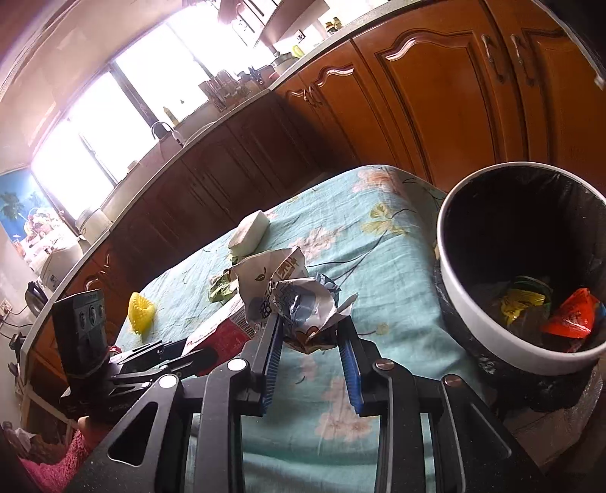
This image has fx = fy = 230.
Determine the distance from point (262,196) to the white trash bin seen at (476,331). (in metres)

1.474 metres

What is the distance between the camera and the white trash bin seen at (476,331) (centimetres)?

10.9 centimetres

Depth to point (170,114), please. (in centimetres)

131.5 centimetres

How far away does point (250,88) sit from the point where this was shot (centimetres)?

134.3 centimetres

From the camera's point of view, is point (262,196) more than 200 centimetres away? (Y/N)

N

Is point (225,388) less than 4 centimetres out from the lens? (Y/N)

N

